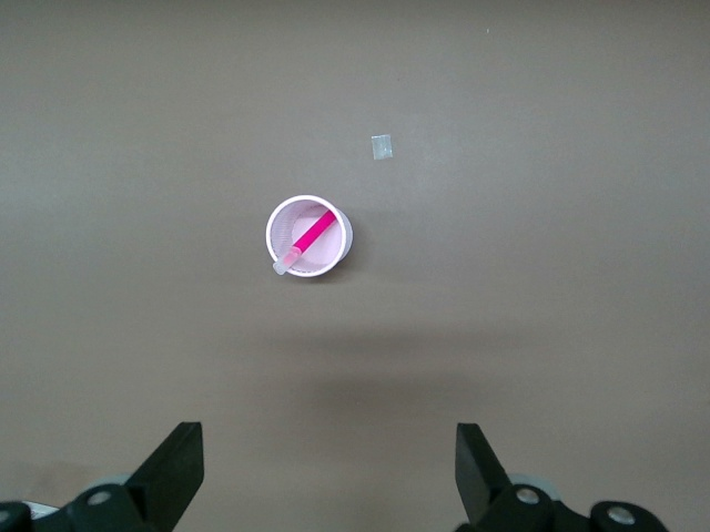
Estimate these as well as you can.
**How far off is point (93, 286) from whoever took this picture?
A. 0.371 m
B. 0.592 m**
B

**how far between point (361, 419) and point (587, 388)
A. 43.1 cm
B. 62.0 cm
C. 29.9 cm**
C

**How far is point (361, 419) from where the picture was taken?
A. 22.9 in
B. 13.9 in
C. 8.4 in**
A

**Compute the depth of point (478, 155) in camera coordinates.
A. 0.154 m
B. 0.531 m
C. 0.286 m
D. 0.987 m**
B

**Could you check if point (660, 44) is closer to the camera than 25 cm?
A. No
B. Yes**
A

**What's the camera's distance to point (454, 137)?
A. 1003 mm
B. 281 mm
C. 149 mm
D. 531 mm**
D

